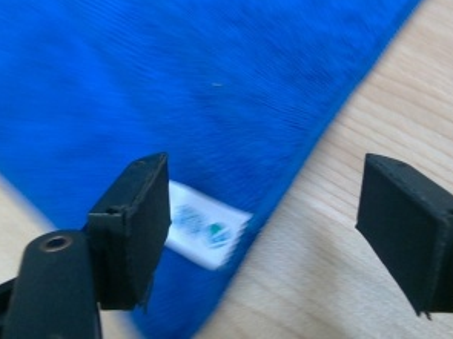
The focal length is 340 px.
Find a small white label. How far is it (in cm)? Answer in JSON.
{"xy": [208, 223], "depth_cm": 13.0}
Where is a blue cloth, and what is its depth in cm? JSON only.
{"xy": [86, 69], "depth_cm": 16.0}
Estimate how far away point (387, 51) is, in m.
0.167
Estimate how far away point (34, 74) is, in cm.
16.2
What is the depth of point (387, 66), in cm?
16.3
